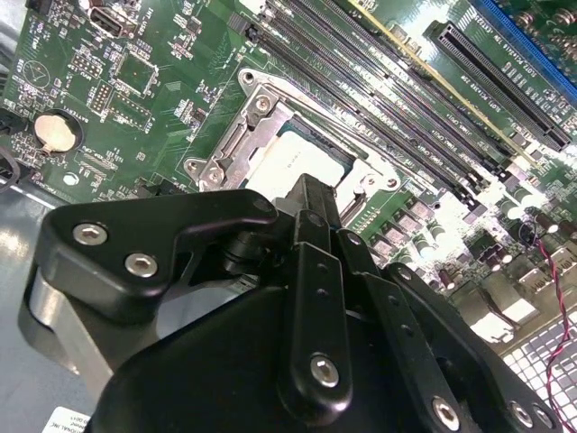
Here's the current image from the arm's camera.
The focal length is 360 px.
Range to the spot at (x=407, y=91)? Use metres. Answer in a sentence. The depth is 0.174 m.
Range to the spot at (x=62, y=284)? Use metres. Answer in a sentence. It's about 0.067 m away.
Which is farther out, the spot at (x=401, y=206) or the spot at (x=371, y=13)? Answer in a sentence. The spot at (x=401, y=206) is deeper.
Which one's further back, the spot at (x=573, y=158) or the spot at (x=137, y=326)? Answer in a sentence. I think the spot at (x=573, y=158).
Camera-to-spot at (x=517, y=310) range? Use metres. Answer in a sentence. I'd estimate 0.209 m.
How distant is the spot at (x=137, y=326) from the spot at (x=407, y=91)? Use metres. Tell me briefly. 0.159 m
